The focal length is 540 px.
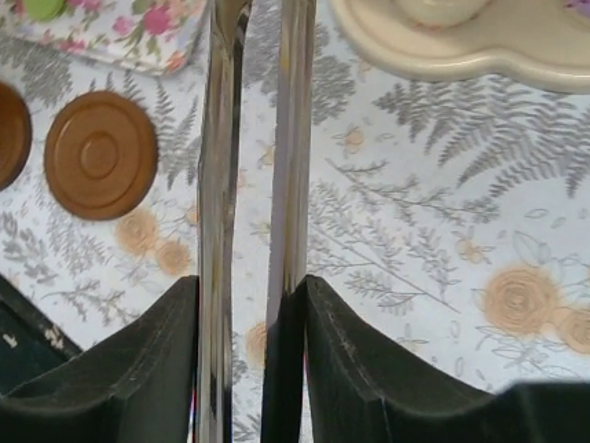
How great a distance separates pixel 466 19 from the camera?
1.166 ft

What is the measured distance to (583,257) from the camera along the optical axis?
0.346m

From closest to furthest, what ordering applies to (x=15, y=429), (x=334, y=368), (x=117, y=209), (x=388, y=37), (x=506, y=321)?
(x=15, y=429) < (x=334, y=368) < (x=506, y=321) < (x=388, y=37) < (x=117, y=209)

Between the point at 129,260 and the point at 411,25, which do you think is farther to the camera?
the point at 129,260

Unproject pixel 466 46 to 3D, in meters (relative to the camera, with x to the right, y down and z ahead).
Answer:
(0.113, -0.115, 0.363)

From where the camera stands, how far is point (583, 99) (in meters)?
0.350

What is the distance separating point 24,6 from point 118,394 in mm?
513

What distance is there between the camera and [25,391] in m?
0.070

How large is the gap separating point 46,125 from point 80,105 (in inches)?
1.95

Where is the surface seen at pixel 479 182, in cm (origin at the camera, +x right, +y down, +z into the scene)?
(12.1, -2.6, 36.6)

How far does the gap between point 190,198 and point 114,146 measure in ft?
0.266

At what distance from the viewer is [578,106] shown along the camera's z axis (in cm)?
35.1

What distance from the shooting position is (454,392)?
0.075 meters

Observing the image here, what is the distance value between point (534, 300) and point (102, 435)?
346 millimetres

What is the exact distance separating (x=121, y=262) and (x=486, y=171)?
289 millimetres

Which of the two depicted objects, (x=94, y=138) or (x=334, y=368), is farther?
(x=94, y=138)

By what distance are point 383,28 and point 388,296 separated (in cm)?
18.7

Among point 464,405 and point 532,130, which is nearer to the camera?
point 464,405

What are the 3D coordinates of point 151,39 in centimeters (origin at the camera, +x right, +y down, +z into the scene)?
(-11.9, -15.1, 44.0)

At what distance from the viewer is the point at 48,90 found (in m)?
0.473

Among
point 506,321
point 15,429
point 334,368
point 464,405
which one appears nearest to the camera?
point 15,429

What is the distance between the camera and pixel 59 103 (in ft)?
1.537

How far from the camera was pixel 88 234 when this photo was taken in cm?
45.3
